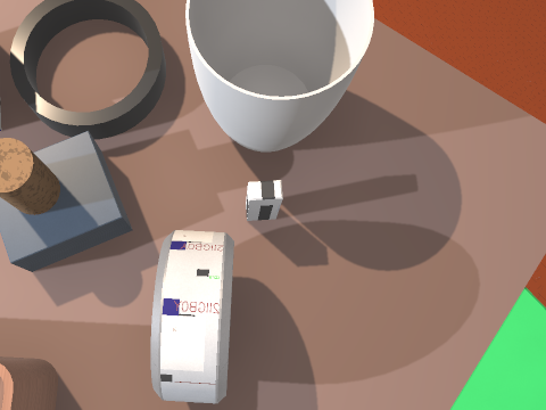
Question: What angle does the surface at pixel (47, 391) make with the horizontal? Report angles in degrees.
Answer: 90°

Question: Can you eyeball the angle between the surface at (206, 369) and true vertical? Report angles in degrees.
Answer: 53°

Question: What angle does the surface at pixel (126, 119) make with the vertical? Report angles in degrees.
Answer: 1°

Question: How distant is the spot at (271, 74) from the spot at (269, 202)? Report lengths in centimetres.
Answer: 10.3cm

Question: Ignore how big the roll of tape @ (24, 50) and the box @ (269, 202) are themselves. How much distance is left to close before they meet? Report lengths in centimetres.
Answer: 8.5cm

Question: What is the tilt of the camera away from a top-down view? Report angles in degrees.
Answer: 15°

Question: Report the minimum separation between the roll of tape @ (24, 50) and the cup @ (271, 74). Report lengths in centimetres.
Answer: 3.0cm

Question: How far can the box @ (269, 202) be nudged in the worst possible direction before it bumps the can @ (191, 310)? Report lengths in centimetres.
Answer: 2.0cm

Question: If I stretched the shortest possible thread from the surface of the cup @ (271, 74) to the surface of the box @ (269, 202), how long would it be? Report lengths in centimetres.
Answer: 2.2cm

